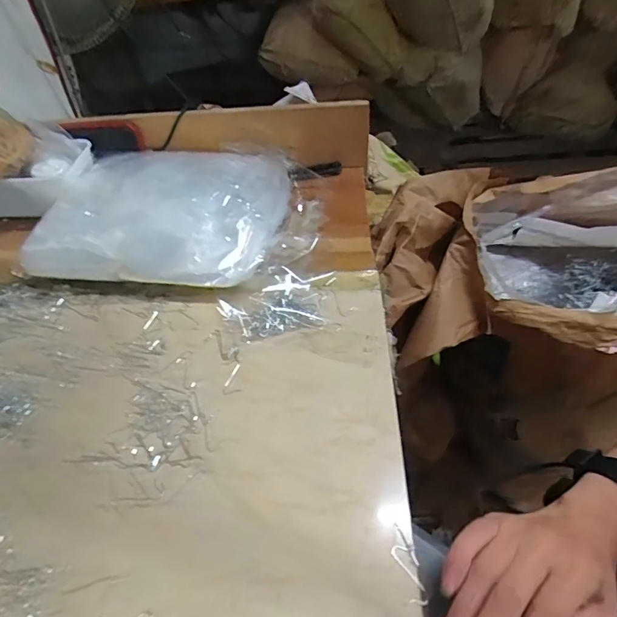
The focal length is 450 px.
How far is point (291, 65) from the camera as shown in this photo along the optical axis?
1.521 m

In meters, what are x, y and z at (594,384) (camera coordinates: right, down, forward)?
(0.350, 0.093, 0.557)

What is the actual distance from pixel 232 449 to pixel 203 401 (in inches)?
2.08

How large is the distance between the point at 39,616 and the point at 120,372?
0.608ft

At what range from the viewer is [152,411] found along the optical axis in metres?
0.386

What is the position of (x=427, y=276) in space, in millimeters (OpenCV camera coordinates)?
(151, -40, 575)

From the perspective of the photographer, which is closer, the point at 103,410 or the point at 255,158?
the point at 103,410

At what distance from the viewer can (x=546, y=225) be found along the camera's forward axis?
2.120ft

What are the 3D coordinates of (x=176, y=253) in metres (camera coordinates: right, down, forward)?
(-0.132, -0.055, 0.455)

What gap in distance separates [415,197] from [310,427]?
1.305ft

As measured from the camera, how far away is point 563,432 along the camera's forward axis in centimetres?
65.7

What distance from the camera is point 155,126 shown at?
1.861 ft

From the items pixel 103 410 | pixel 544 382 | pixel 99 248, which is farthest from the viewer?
pixel 544 382

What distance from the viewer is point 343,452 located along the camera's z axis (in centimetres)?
35.3

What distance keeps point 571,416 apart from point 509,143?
1.373 m

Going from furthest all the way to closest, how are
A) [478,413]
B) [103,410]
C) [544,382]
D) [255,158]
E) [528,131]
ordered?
[528,131], [478,413], [544,382], [255,158], [103,410]

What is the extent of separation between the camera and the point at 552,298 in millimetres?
608

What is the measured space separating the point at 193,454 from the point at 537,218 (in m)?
0.583

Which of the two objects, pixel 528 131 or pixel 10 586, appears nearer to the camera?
pixel 10 586

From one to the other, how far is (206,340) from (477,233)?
0.473 m

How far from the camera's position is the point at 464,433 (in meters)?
0.795

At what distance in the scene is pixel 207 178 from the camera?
50.3cm

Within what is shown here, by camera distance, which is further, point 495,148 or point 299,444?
point 495,148
